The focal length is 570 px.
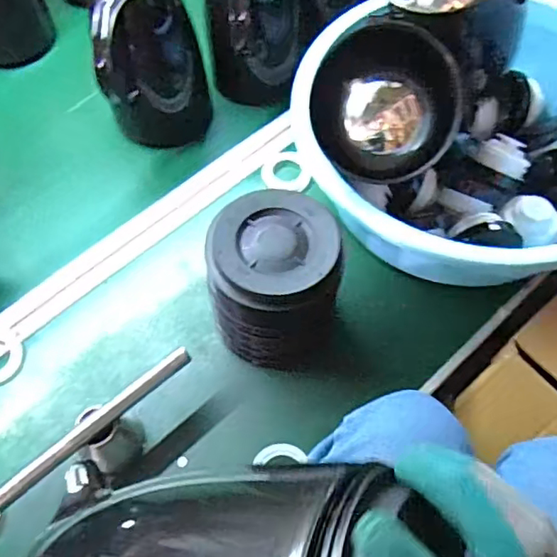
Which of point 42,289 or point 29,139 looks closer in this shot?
point 42,289

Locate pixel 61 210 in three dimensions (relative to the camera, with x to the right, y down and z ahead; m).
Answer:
(-0.287, -0.089, 0.752)

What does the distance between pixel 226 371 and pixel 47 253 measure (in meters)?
0.294

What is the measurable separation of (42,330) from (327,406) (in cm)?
31.9

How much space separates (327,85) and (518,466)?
1.131 feet

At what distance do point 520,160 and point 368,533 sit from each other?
1.852 feet

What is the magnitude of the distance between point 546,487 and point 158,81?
580 millimetres

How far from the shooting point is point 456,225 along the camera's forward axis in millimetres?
595

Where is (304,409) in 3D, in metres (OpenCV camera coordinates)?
(0.026, 0.133, 0.578)

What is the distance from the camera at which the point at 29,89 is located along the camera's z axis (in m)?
0.813

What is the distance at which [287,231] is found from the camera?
0.505 m

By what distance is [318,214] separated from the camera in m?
0.508

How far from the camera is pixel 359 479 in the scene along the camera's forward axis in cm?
21.4

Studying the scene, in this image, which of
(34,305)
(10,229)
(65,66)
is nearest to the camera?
(34,305)

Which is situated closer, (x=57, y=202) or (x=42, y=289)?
(x=42, y=289)

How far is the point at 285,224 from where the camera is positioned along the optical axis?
20.02 inches

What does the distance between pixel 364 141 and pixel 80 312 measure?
355mm

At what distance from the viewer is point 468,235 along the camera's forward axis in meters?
0.591

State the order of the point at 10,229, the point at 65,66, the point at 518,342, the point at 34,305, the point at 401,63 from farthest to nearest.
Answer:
the point at 65,66, the point at 10,229, the point at 34,305, the point at 518,342, the point at 401,63

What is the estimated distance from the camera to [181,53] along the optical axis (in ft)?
2.242

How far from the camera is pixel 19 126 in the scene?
78.6 cm

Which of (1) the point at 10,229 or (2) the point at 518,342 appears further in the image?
(1) the point at 10,229

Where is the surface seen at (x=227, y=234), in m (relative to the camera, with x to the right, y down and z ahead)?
(-0.044, -0.038, 0.498)
